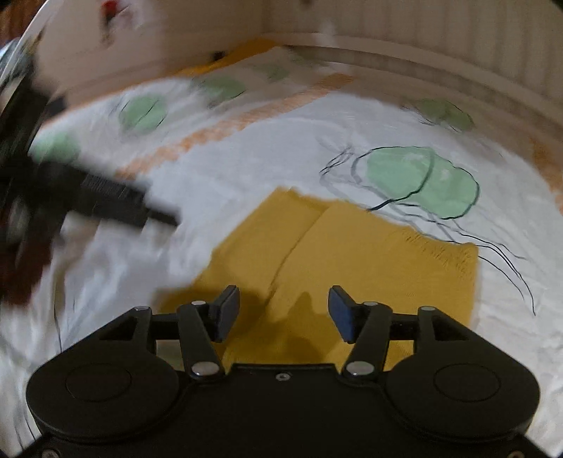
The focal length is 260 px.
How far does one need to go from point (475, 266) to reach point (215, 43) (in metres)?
1.180

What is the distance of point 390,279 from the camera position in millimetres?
226

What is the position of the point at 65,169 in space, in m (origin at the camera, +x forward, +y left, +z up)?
(0.104, 0.120, 0.035)

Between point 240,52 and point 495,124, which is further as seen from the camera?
point 240,52

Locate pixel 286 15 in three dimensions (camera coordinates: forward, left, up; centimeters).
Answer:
(94.0, -1.2, 103.4)

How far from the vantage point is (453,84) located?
75.9 cm

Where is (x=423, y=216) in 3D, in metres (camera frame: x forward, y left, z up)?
(0.301, -0.176, 0.020)

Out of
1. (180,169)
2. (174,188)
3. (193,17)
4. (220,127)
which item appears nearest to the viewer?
(174,188)

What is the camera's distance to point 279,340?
0.184 meters

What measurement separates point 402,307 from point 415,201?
189mm

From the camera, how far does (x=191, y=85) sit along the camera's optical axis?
633 mm

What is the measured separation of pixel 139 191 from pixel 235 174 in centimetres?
23.9

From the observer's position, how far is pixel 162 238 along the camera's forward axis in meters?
0.266

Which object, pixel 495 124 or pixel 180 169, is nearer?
pixel 180 169

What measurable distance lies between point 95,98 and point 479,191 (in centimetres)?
103.2

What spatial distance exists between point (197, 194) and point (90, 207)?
21.5 cm

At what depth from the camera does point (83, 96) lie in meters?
0.562

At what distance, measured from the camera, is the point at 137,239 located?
0.263 metres

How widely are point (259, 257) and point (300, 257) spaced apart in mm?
38

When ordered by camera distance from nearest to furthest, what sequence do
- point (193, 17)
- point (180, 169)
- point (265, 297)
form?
point (265, 297) → point (180, 169) → point (193, 17)

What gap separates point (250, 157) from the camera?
0.427m

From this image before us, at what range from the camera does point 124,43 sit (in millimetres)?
590

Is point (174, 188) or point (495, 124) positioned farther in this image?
point (495, 124)
